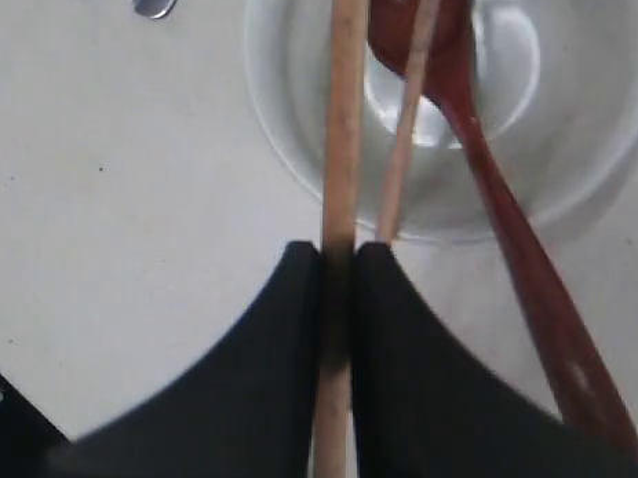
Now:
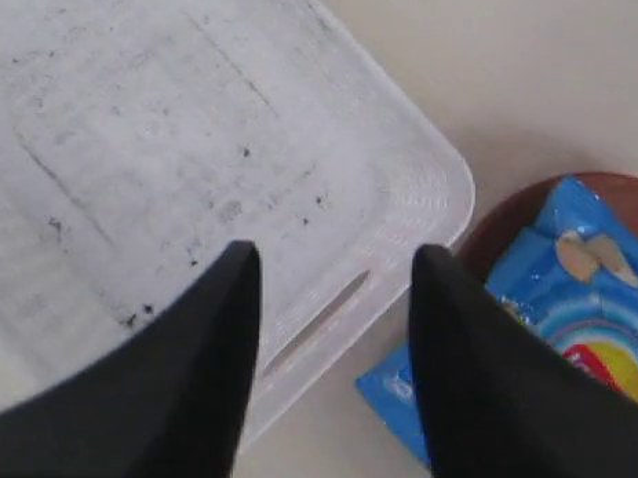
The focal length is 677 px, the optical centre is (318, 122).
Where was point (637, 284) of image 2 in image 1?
out of view
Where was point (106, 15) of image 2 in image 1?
out of view
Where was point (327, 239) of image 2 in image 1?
out of view
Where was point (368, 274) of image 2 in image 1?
out of view
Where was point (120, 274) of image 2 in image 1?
out of view
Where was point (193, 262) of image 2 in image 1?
out of view
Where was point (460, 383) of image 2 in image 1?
on the gripper
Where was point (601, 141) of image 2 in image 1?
out of view
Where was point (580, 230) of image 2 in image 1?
out of view
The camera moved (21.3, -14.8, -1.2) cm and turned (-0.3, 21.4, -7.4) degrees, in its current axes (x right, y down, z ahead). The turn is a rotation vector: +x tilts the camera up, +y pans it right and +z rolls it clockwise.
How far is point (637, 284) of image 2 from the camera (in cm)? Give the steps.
Same point in image 1: out of view, so can't triangulate
Estimated depth ≈ 27.8 cm
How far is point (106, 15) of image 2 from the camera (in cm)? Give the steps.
Same point in image 1: out of view, so can't triangulate
Estimated depth ≈ 30.6 cm
